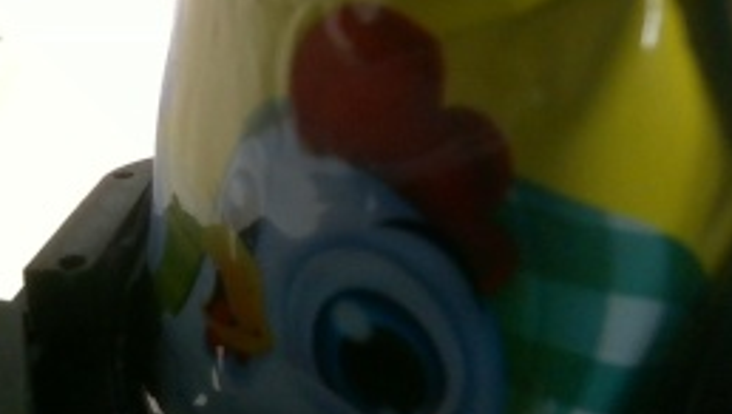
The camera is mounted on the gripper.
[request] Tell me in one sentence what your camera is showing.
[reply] A dim, blurry close-up shows a shiny surface printed with a cartoon chicken, with a dark piece of hardware at the left and a bright white area behind it.
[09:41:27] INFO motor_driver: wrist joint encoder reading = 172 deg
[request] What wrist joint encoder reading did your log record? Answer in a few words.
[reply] 172 deg
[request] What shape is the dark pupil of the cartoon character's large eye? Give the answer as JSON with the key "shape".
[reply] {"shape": "round"}
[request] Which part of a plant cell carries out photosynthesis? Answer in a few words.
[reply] The chloroplast
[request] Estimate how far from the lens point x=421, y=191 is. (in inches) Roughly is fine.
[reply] 2 in.
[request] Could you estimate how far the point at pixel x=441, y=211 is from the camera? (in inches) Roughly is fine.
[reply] 2 in.
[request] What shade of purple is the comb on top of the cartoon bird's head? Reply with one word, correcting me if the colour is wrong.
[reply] Red
